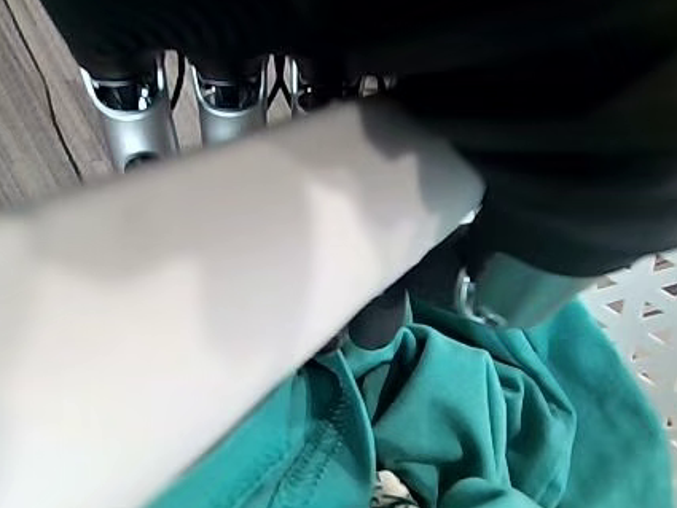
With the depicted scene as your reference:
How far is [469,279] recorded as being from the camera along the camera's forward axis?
10.7 centimetres

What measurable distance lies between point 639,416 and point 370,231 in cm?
17.3

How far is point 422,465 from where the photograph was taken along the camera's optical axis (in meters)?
0.15

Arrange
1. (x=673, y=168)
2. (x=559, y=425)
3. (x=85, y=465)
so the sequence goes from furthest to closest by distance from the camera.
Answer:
(x=559, y=425)
(x=673, y=168)
(x=85, y=465)

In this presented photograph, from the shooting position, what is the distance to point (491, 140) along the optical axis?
0.250ft

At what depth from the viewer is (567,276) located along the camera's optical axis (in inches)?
3.67

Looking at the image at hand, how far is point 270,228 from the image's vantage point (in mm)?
65

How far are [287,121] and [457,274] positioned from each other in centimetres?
5.5

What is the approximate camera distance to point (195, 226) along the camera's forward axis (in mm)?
59

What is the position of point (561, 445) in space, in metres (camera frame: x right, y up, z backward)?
(0.082, -0.071, -0.192)

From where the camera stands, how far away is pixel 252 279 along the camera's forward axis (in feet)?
0.21

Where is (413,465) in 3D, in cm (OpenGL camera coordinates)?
(2.2, -6.4, -15.1)

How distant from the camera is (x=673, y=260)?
0.618ft

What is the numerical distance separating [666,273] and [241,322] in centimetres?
18.0

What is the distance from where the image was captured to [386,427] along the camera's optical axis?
151 mm

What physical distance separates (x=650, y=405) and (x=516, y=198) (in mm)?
154

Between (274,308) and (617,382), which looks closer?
(274,308)

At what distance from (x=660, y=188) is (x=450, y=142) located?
0.03 meters

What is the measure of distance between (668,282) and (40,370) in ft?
0.67

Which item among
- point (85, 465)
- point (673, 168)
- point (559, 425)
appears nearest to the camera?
point (85, 465)

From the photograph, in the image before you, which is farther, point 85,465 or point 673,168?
point 673,168

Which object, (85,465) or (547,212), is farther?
(547,212)

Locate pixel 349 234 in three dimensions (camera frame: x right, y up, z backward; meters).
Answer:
(0.002, 0.003, -0.074)
